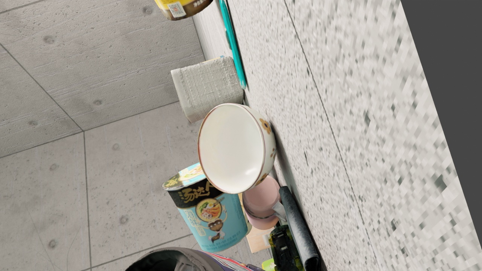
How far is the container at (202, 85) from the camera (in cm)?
65.0
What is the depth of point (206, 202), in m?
0.473
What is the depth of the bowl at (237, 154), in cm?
44.9
